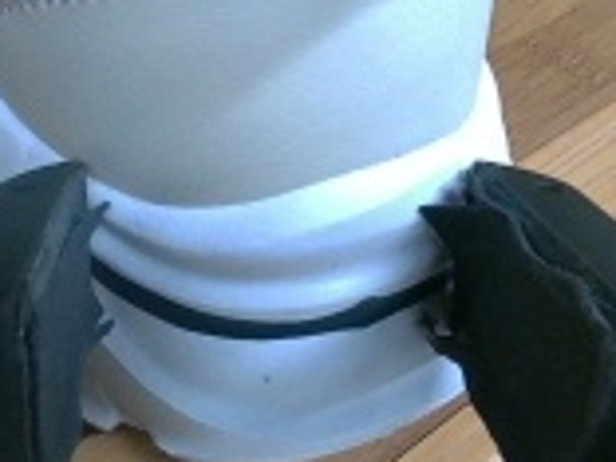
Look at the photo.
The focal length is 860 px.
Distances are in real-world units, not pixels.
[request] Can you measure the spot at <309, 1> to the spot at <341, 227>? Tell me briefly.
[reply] ~1.1 in
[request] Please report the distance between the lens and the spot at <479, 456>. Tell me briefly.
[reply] Close to 13.1 in.
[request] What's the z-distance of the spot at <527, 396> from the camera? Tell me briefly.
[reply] 3.7 in from the camera.
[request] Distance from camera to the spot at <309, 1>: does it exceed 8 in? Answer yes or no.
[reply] no
